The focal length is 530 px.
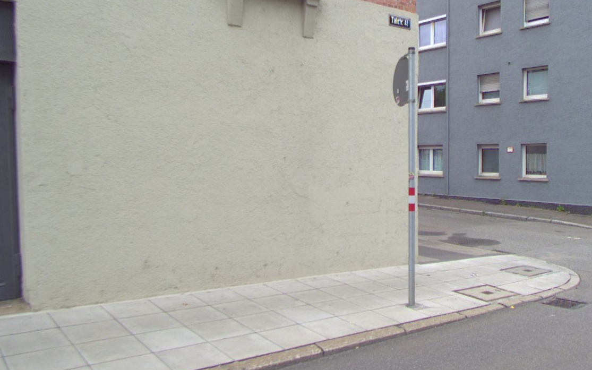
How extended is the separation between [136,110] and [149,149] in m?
0.44

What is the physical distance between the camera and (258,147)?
6887 mm

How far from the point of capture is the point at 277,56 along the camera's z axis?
698 centimetres

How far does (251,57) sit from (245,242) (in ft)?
7.45

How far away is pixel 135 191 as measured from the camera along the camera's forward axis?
6.02 meters

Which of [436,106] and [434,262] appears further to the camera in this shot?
[436,106]

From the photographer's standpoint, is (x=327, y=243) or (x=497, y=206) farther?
(x=497, y=206)

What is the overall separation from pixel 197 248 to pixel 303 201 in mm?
1635

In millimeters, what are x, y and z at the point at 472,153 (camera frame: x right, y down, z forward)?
(7095, -1231, 20574)

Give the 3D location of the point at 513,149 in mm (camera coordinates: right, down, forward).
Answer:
(8161, -1284, 19064)

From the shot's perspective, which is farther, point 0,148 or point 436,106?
point 436,106

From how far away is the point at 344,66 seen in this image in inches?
300

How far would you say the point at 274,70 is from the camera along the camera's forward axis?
6952 mm

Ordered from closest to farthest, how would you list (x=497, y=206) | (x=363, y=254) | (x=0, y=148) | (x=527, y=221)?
(x=0, y=148)
(x=363, y=254)
(x=527, y=221)
(x=497, y=206)

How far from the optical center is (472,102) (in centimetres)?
2045

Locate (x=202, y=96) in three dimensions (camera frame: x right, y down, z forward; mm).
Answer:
(-1104, -1013, 6410)

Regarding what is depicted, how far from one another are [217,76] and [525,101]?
15328 mm

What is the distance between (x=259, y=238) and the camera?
22.9 ft

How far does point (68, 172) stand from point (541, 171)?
17783 millimetres

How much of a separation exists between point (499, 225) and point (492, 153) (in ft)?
20.9

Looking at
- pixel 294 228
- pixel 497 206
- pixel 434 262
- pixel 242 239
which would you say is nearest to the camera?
pixel 242 239

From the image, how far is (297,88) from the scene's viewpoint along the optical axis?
281 inches

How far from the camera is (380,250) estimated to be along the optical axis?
8.20m
